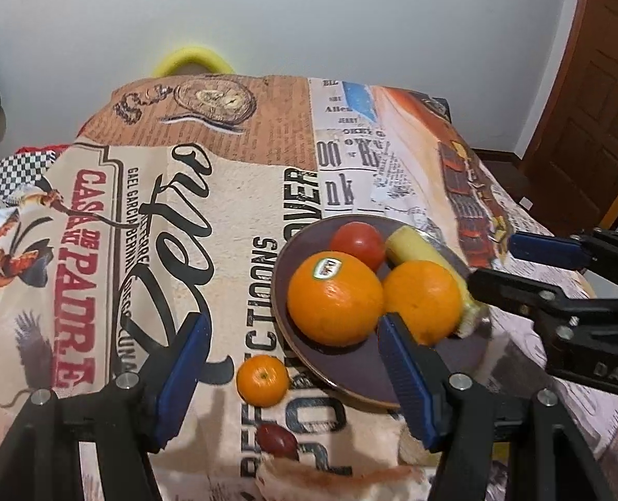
<question>camera to the banana at pixel (407,246) distance pls
Use inches.</question>
<answer>10.9 inches</answer>
<question>Which is the closer of the two, the dark red fruit at pixel (277,439) or the red tomato at pixel (357,244)?</question>
<answer>the dark red fruit</answer>
<question>Now determine: the dark purple plate at pixel (347,376) or the spot at pixel (423,2), which is farther from the camera?</question>
<answer>the spot at pixel (423,2)</answer>
<question>Is the small mandarin at pixel (263,380) nearer to the point the photo was taken from than the printed cloth at pixel (217,192)? Answer yes or no.</question>
<answer>yes</answer>
<question>How far from the camera would you say the spot at pixel (302,241) is? Use inches.</question>
<answer>11.0 inches</answer>
<question>Estimate how far from the lens the spot at pixel (376,376) is. Use inches.</question>
<answer>8.4 inches</answer>
<question>Report the depth value at the spot at pixel (474,46). Use inches.</question>
<answer>48.6 inches</answer>
<question>Can you tell if the spot at pixel (454,28) is more than 30 inches away from the camera? Answer yes or no.</question>
<answer>yes</answer>
